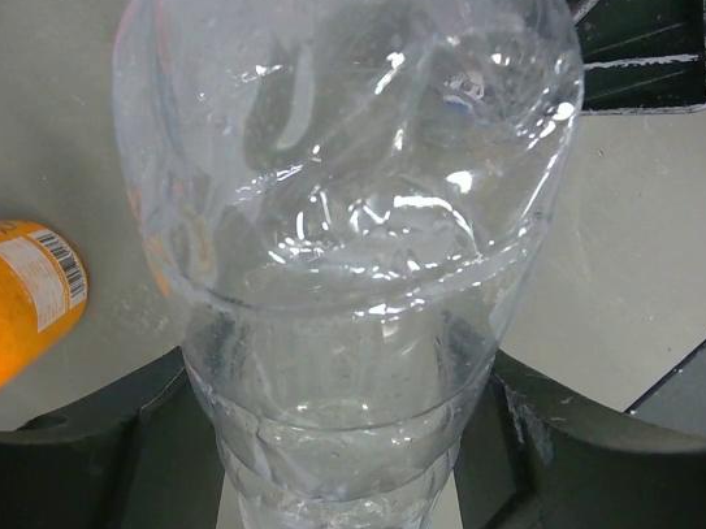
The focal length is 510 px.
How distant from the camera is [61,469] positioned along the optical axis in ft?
0.19

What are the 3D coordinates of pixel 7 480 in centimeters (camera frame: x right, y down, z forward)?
(-3.4, 2.1, 4.8)

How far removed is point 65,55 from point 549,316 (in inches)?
11.03

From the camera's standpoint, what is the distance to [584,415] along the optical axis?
0.08 meters

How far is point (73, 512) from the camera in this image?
0.199ft

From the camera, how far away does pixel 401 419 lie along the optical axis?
0.337ft

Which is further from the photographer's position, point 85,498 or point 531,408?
point 531,408

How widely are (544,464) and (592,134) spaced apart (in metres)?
0.24

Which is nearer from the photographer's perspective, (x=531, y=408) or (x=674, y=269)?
(x=531, y=408)

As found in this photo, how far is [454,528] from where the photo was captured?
1.016 feet

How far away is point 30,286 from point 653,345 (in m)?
0.32

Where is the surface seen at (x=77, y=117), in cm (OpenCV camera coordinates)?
(-13.0, -6.9, 23.2)

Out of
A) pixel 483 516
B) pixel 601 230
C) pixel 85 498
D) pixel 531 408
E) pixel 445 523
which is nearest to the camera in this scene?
pixel 85 498

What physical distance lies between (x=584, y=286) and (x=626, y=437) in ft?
0.79

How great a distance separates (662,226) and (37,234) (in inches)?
12.67

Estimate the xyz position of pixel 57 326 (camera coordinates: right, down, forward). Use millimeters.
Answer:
(-127, 27, 213)

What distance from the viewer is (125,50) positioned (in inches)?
8.77

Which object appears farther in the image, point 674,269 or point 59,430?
point 674,269

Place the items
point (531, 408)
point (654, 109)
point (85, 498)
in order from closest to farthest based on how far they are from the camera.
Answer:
point (85, 498) → point (531, 408) → point (654, 109)

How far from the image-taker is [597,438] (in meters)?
0.07

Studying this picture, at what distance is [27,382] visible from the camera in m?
0.26

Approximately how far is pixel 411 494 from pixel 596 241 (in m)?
0.22

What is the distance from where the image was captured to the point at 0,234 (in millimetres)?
202
